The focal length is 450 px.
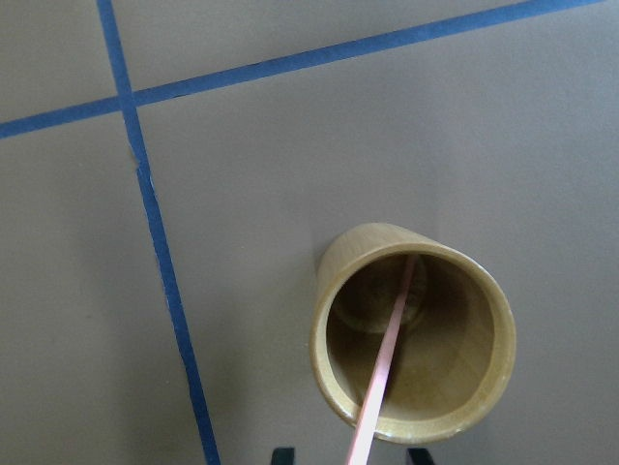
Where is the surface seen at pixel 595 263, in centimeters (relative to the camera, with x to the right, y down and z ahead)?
(19.0, 2.2, 29.9)

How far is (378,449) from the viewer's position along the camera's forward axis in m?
0.31

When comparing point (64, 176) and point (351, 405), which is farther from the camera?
point (64, 176)

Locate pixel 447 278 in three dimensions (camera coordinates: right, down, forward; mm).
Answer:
(76, 26, 249)

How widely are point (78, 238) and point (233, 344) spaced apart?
12.9 cm

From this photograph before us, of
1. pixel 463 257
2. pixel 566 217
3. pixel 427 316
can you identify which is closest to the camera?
pixel 463 257

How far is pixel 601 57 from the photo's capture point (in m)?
0.29

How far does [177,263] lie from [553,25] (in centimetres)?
29.2

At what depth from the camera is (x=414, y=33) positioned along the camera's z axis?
0.948ft

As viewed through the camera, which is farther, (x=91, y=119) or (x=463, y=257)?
(x=91, y=119)

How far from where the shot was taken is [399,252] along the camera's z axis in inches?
6.95

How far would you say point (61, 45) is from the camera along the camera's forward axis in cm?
29.5

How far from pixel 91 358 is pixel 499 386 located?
0.27 meters

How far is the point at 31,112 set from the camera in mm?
300

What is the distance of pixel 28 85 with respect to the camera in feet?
0.98

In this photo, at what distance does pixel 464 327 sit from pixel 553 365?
13.4 cm

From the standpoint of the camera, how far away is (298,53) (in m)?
0.29

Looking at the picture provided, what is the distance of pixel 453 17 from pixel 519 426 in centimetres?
27.9

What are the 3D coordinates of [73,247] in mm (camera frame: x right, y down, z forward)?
(-163, 11, 307)

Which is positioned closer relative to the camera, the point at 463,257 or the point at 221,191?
the point at 463,257

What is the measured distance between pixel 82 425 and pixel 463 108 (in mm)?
343

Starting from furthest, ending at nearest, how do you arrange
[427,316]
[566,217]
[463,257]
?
[566,217] → [427,316] → [463,257]

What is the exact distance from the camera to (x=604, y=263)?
29.8 centimetres
